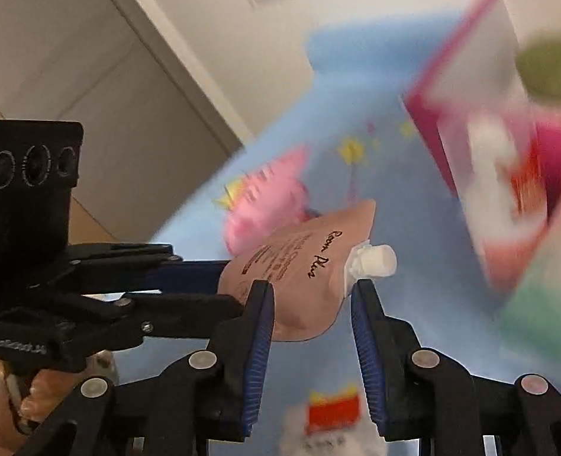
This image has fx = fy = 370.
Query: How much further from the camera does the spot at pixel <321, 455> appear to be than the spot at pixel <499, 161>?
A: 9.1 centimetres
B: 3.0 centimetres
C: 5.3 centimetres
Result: C
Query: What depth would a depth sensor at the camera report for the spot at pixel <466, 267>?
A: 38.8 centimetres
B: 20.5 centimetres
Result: B
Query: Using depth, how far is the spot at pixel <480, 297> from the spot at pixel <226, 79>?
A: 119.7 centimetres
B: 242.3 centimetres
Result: A
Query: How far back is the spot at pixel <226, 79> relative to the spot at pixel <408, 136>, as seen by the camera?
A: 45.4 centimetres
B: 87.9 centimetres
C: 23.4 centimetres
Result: B
